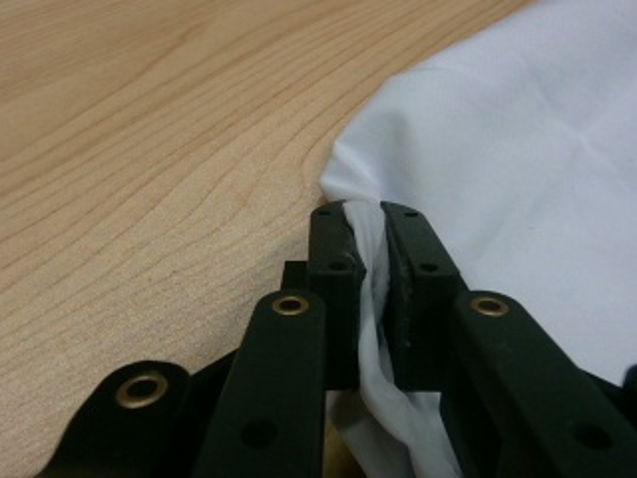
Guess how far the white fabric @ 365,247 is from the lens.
about 9.0cm

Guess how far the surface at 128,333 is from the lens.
about 10.1cm

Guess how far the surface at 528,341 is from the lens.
about 6.3cm

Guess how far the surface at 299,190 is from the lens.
about 12.5cm

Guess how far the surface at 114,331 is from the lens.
about 10.1cm

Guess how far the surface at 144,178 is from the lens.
about 12.3cm

